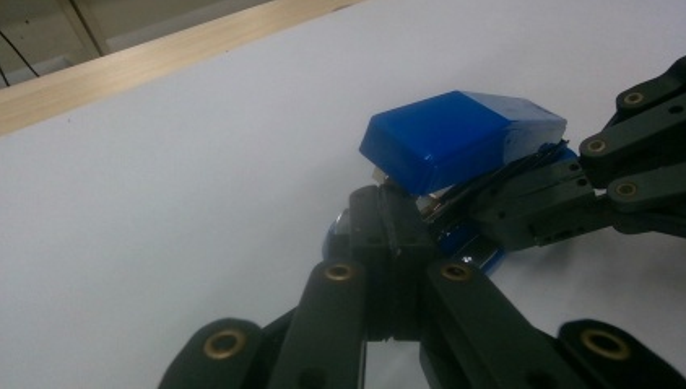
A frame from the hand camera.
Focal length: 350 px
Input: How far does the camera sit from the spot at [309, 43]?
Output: ~26.8 cm
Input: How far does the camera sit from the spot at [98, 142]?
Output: ~19.4 cm
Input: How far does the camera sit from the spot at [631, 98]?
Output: ~12.5 cm
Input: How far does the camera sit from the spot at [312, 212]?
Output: ~16.5 cm
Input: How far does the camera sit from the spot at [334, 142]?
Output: ~19.6 cm
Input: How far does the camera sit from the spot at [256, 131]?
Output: ~20.1 cm
